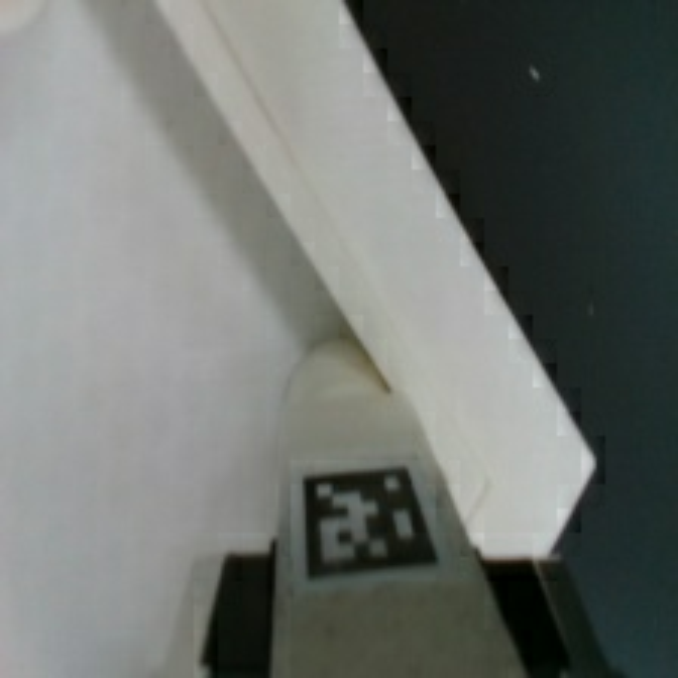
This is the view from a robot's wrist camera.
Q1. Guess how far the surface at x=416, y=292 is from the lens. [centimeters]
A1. Looks like 10.9 centimeters.

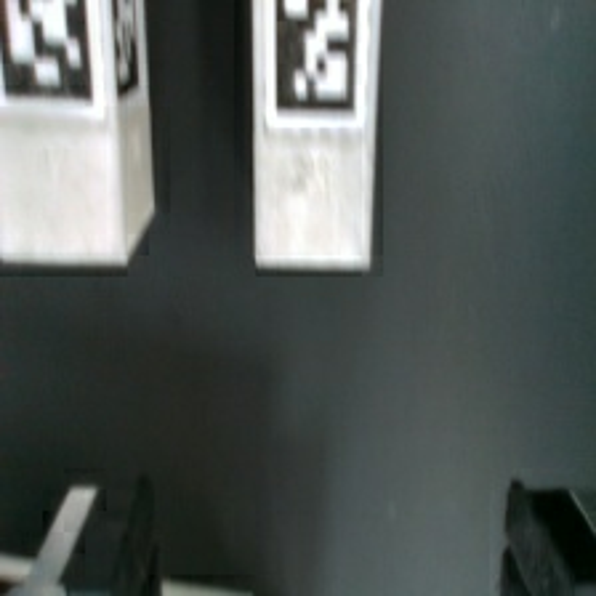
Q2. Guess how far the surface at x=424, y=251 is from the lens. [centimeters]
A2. Looks like 14.3 centimeters.

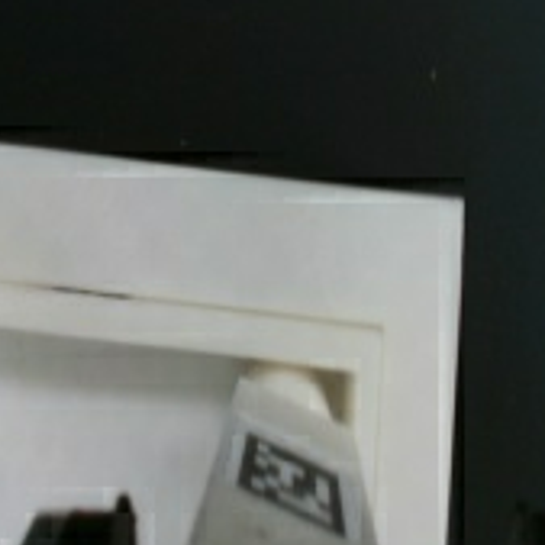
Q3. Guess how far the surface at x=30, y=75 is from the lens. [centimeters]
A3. Looks like 16.1 centimeters.

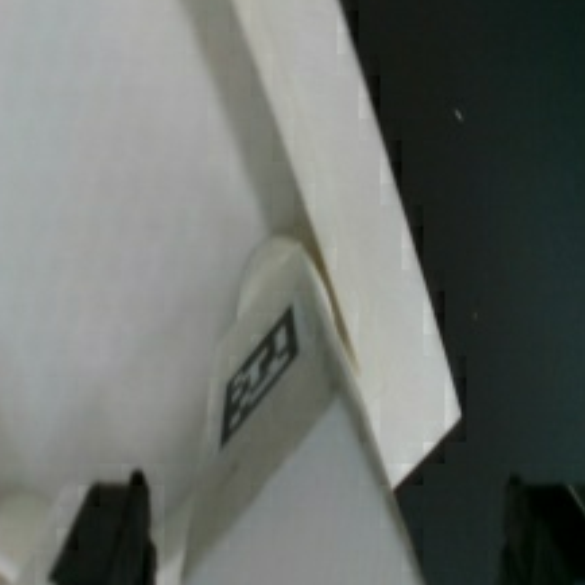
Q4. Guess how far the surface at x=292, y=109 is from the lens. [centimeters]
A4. Looks like 13.0 centimeters.

